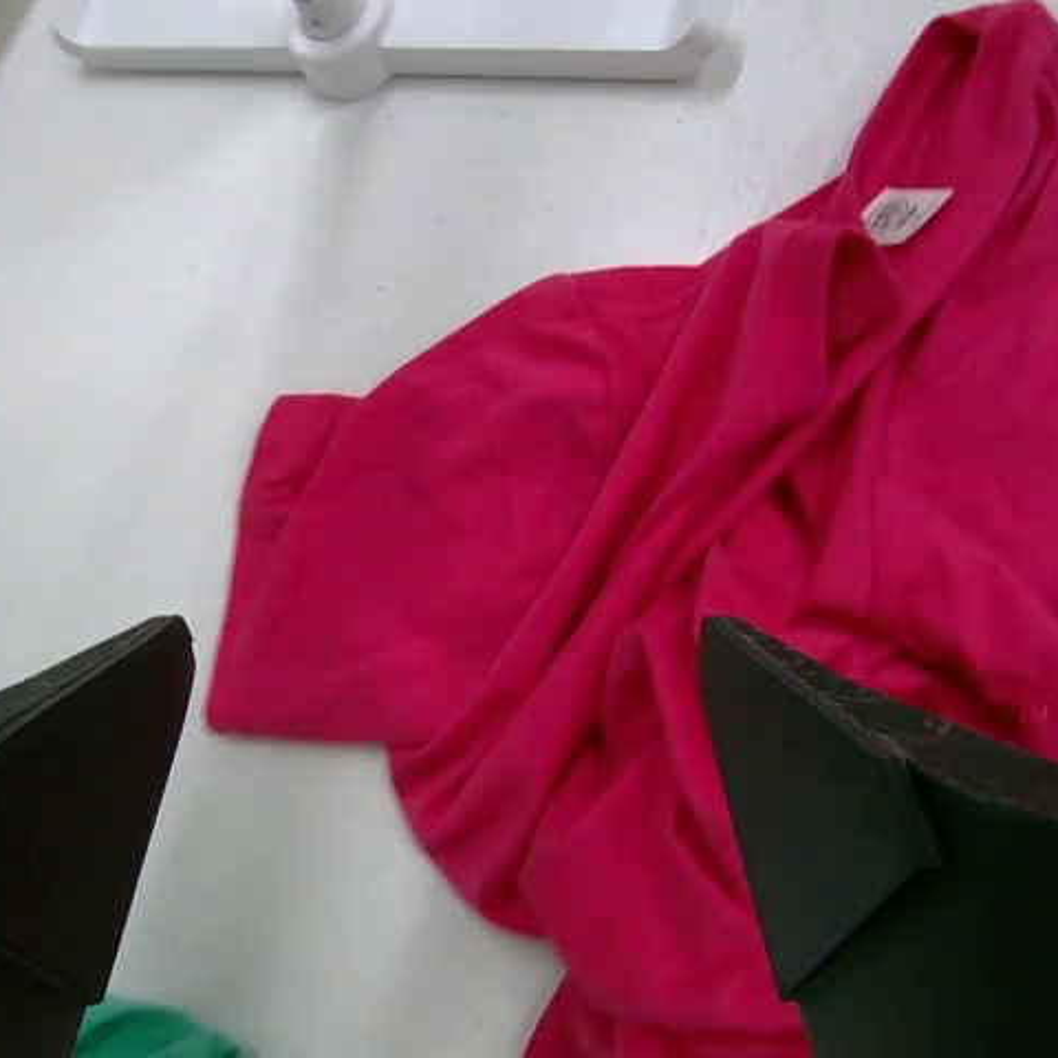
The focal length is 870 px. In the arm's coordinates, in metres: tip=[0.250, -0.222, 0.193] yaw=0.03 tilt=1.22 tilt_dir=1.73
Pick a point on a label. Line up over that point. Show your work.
Label: pixel (898, 210)
Going straight down, the gripper lands at: (603, 721)
Error right in the image: about 0.115 m
Error up in the image: about 0.179 m
Image right, in the arm's axes = (cos(yaw), sin(yaw)) = (cos(0.03), sin(0.03)) = (1.000, 0.030)
Image up, in the arm's axes = (-sin(yaw), cos(yaw)) = (-0.030, 1.000)
Move = error right * image right + error up * image up = 0.115 * (1.000, 0.030) + 0.179 * (-0.030, 1.000) = (0.110, 0.182) m
Goal = tip + move = (0.250, -0.222) + (0.110, 0.182) = (0.360, -0.040) m
Length of the move = sqrt(0.110^2 + 0.182^2) = 0.213 m
Lined up before the move (within 0.02 m)? 0.213 >= 0.02, so no
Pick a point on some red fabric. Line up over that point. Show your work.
Red fabric: pixel (889, 457)
Going straight down, the gripper lands at: (603, 721)
Error right in the image: about 0.100 m
Error up in the image: about 0.085 m
Image right, in the arm's axes = (cos(yaw), sin(yaw)) = (cos(0.03), sin(0.03)) = (1.000, 0.030)
Image up, in the arm's axes = (-sin(yaw), cos(yaw)) = (-0.030, 1.000)
Move = error right * image right + error up * image up = 0.100 * (1.000, 0.030) + 0.085 * (-0.030, 1.000) = (0.097, 0.088) m
Goal = tip + move = (0.250, -0.222) + (0.097, 0.088) = (0.347, -0.134) m
Length of the move = sqrt(0.097^2 + 0.088^2) = 0.131 m
Lined up before the move (within 0.02 m)? 0.131 >= 0.02, so no
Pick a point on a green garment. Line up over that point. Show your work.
Green garment: pixel (144, 1026)
Going straight down, the gripper lands at: (603, 721)
Error right in the image: about -0.189 m
Error up in the image: about -0.107 m
Image right, in the arm's axes = (cos(yaw), sin(yaw)) = (cos(0.03), sin(0.03)) = (1.000, 0.030)
Image up, in the arm's axes = (-sin(yaw), cos(yaw)) = (-0.030, 1.000)
Move = error right * image right + error up * image up = -0.189 * (1.000, 0.030) + (-0.107) * (-0.030, 1.000) = (-0.186, -0.113) m
Goal = tip + move = (0.250, -0.222) + (-0.186, -0.113) = (0.064, -0.335) m
Length of the move = sqrt((-0.186)^2 + (-0.113)^2) = 0.218 m
Lined up before the move (within 0.02 m)? 0.218 >= 0.02, so no
